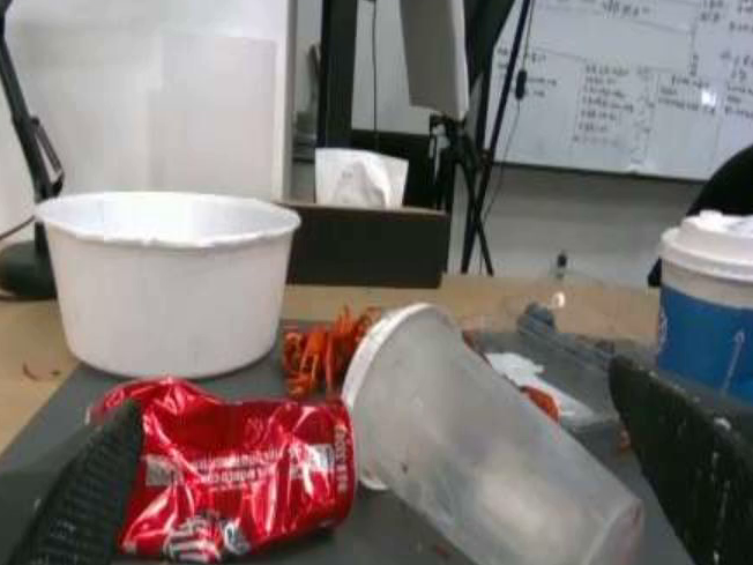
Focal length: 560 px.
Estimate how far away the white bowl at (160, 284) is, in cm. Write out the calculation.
True span ~ 18.1 cm
Opposite edges: (55, 282), (284, 287)
Span in pixels = sqrt((284 - 55)**2 + (287 - 282)**2) = 229 px
Depth = focal length * true span / span in pixels = 560 * 18.1 / 229 = 44.3 cm
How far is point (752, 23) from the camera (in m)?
2.420
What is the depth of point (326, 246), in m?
0.724
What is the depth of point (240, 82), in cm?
72.6
